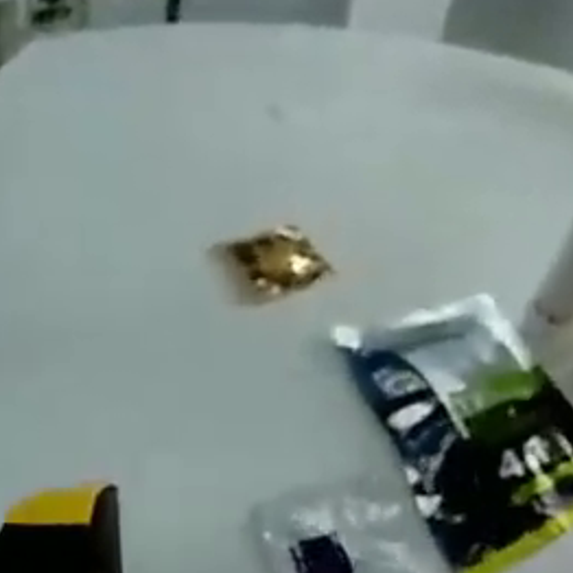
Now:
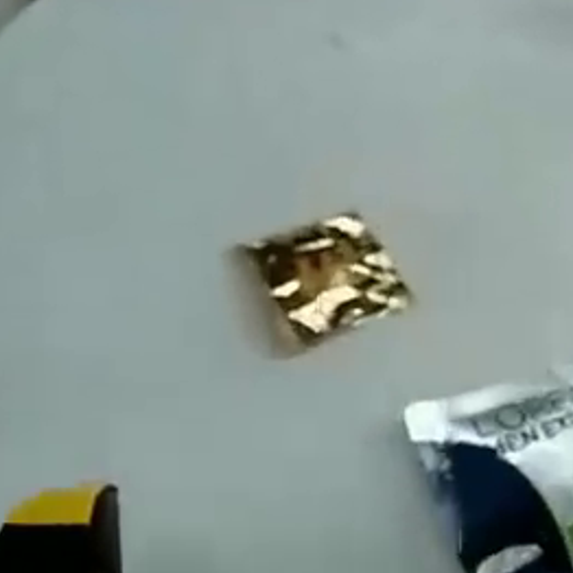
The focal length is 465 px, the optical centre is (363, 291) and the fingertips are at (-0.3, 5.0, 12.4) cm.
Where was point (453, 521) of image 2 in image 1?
[374, 396]
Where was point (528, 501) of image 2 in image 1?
[420, 383]
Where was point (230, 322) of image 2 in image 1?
[214, 287]
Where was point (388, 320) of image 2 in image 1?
[320, 284]
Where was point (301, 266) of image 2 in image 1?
[260, 255]
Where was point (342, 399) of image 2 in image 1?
[293, 328]
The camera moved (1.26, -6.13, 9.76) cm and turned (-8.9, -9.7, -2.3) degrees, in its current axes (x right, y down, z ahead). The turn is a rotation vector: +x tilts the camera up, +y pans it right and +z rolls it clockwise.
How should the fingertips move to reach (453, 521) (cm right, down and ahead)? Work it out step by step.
In image 1: (374, 396)
Lens distortion: too large to triangulate
Depth ≈ 14.2 cm
Right of the camera ≈ 3.0 cm
Down from the camera ≈ 7.8 cm
Offset = (right, down, depth) − fingertips = (3.0, 7.8, 14.2) − (-0.3, 5.0, 12.4) = (3.3, 2.8, 1.8) cm
Between the fingers? no
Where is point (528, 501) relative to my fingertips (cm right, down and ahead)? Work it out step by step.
In image 1: (420, 383)
Lens distortion: too large to triangulate
Depth ≈ 14.7 cm
Right of the camera ≈ 5.9 cm
Down from the camera ≈ 7.6 cm
Offset = (right, down, depth) − fingertips = (5.9, 7.6, 14.7) − (-0.3, 5.0, 12.4) = (6.2, 2.6, 2.3) cm
Between the fingers? no
